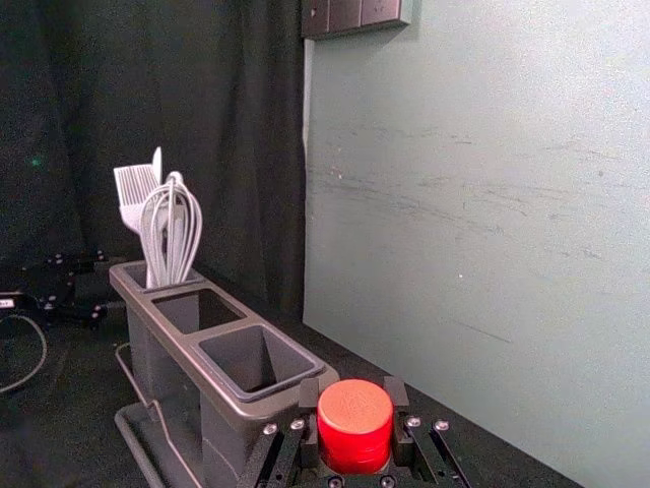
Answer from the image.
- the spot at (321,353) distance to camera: 526 mm
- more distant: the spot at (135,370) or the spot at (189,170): the spot at (189,170)
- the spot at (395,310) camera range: 853 mm
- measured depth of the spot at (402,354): 859 mm
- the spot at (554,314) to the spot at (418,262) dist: 252 mm
